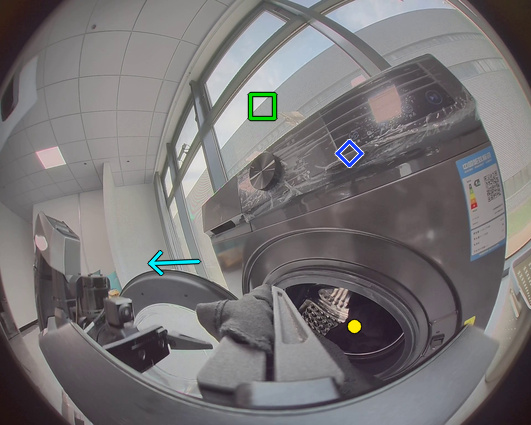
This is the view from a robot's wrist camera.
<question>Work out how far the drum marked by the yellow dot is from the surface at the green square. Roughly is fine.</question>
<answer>Approximately 1.4 m</answer>
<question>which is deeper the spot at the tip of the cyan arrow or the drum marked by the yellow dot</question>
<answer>The spot at the tip of the cyan arrow</answer>
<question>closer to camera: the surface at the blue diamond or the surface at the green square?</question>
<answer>The surface at the blue diamond</answer>
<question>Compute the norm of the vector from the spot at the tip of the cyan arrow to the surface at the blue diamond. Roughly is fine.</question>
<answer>Approximately 4.1 m</answer>
